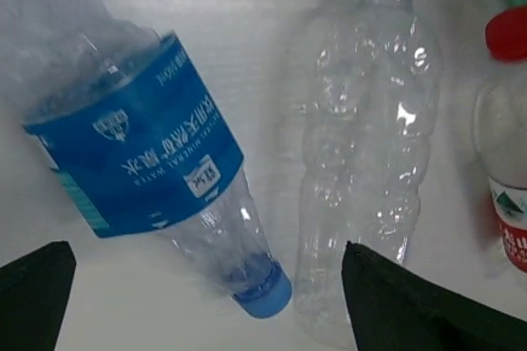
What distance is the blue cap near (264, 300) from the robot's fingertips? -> My estimate: 12.5 cm.
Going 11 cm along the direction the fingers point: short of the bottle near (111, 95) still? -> no
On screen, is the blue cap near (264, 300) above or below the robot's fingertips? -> The blue cap near (264, 300) appears below the robot's fingertips in the camera image.
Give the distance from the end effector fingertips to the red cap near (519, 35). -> It's 22.5 cm.
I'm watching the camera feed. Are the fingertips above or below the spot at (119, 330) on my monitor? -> The fingertips appear above the spot at (119, 330) in the photo.
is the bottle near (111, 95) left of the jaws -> yes
